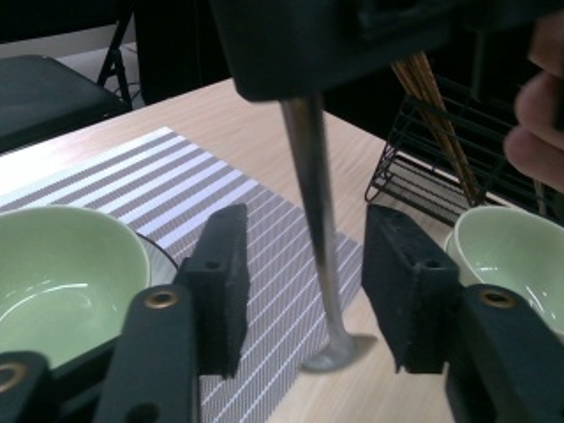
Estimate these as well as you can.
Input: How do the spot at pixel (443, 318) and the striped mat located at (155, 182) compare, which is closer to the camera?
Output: The spot at pixel (443, 318)
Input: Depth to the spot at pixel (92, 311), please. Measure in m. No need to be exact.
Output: 0.25 meters
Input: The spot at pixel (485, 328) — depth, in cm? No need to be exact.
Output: 6 centimeters
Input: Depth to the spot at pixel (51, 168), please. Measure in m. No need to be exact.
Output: 0.37 meters
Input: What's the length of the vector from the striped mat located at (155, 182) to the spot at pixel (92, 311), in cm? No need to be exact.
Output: 17 centimeters
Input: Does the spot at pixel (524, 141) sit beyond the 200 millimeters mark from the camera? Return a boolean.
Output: False
